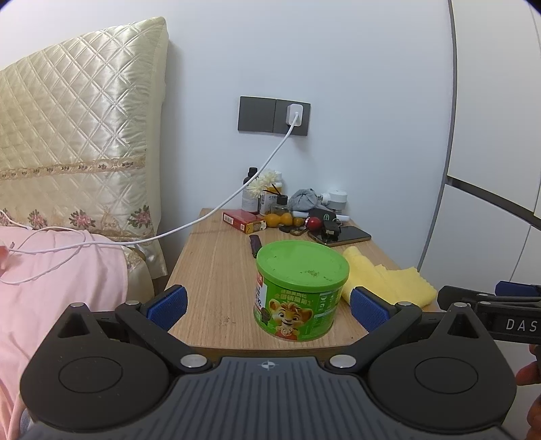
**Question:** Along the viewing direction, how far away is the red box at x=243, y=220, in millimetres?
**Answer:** 521

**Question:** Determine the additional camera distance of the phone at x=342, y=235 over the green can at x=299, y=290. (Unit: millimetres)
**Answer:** 300

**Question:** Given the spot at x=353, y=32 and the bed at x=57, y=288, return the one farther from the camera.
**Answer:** spot at x=353, y=32

